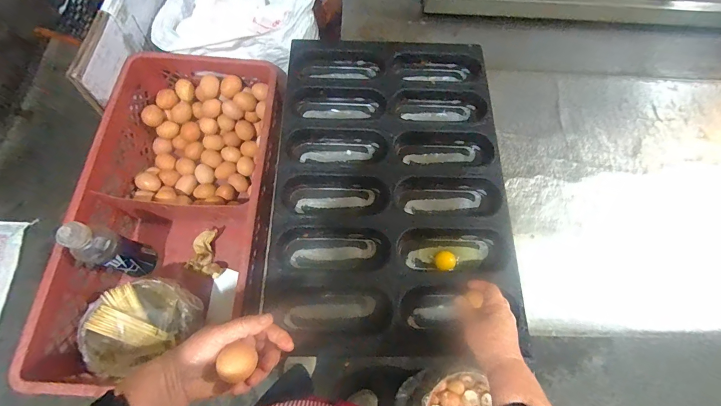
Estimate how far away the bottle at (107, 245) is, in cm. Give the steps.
Edges: (54, 238), (157, 261)
Real size ~ 19.4 cm
Size in the image = sqrt((157 - 54)**2 + (261 - 238)**2) = 106 px
Focal length ~ 330 px
Depth = focal length * real size / size in the image = 330 * 19.4 / 106 = 60.4 cm
